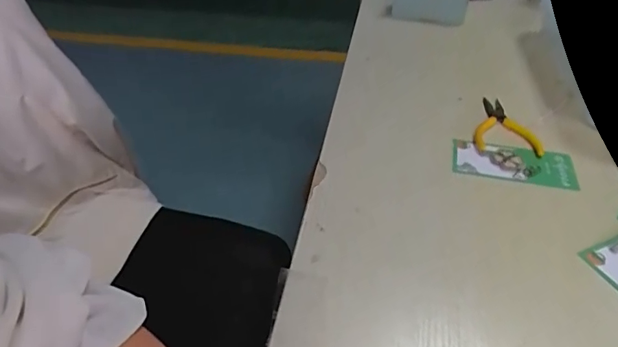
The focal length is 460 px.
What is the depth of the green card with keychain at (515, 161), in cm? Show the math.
Edge pixels: (452, 155), (575, 172)
Physical size parallel to the image plane: about 13.9 cm
Size in pixels = sqrt((575 - 452)^2 + (172 - 155)^2) = 124 px
Distance from the camera = focal length * physical size / size in pixels = 460 * 13.9 / 124 = 51.6 cm
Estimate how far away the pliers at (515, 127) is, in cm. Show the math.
Edge pixels: (473, 143), (542, 143)
Physical size parallel to the image plane: about 8.5 cm
Size in pixels = 542 - 473 = 69 px
Distance from the camera = focal length * physical size / size in pixels = 460 * 8.5 / 69 = 56.7 cm
